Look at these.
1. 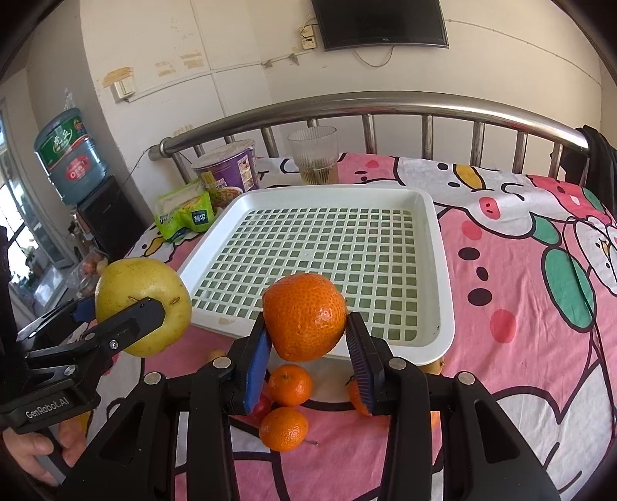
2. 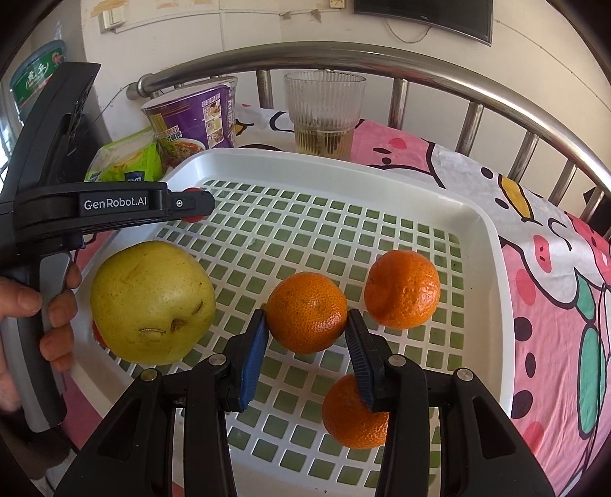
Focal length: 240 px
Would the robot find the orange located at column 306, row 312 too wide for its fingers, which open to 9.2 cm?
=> No
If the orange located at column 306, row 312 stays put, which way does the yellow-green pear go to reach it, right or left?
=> Right
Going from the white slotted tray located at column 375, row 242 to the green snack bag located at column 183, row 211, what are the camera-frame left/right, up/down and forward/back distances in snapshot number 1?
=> 30.1 cm left, 6.2 cm up, 8.7 cm forward
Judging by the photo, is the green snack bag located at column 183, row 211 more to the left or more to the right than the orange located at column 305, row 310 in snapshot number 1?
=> Left
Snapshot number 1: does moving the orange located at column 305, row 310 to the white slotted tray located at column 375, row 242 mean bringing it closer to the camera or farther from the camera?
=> Farther
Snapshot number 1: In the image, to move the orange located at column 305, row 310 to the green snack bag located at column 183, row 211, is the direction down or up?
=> Up
